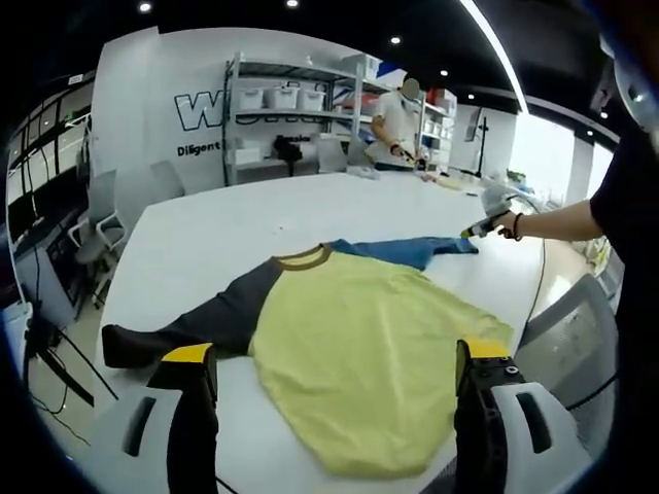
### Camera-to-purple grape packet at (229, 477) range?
I don't see any purple grape packet in this image.

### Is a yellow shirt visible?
yes

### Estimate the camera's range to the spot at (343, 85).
about 270 cm

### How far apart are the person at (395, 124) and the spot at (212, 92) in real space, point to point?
about 207 cm

